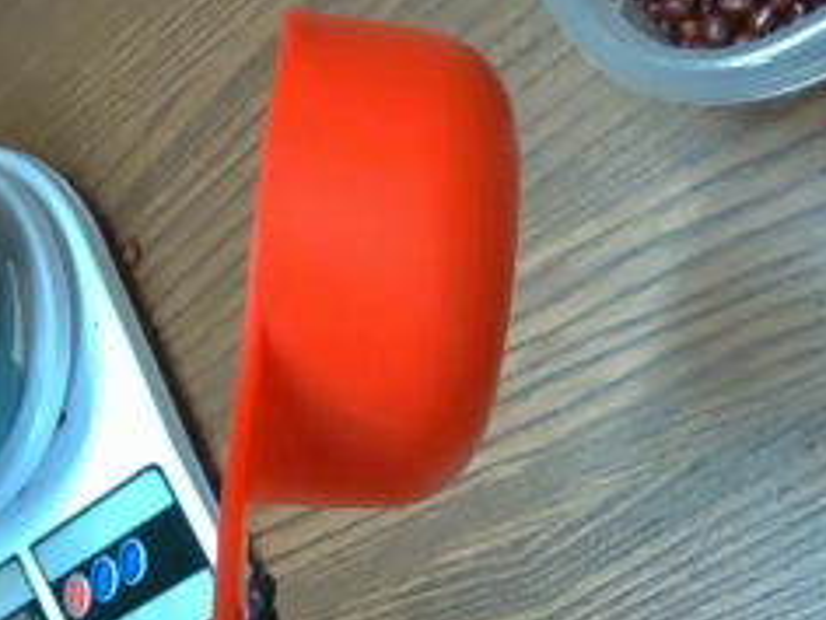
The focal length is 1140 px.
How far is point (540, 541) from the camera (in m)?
0.324
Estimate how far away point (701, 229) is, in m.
0.303
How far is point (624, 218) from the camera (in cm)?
31.5
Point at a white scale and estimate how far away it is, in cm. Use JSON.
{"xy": [50, 586], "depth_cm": 40.1}
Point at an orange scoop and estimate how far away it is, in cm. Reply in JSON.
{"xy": [393, 169], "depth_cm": 11.7}
